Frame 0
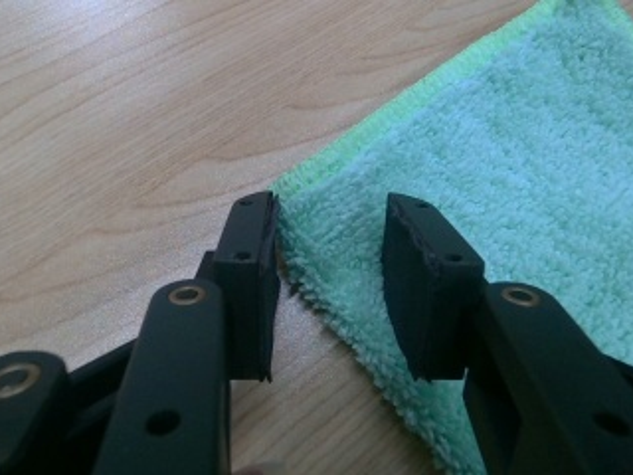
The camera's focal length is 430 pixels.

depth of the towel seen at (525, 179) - 11.4 cm
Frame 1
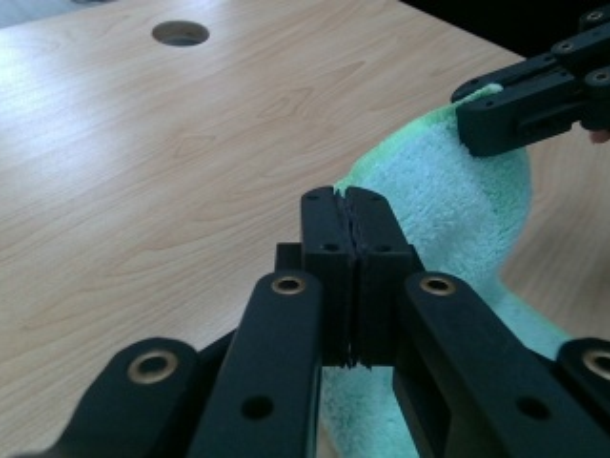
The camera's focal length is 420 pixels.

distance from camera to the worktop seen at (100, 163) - 25.2 cm
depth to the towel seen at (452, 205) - 15.6 cm
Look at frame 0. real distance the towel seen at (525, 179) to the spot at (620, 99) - 4.7 cm
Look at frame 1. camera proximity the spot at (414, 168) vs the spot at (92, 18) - The spot at (414, 168)
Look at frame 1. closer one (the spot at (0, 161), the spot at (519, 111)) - The spot at (519, 111)
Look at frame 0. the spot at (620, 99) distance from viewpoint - 13.0 cm
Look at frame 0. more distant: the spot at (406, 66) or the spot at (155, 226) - The spot at (406, 66)
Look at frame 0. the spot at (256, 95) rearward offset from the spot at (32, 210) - 2.0 cm
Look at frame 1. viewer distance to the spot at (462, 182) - 15.9 cm
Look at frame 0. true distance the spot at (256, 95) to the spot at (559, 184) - 8.9 cm
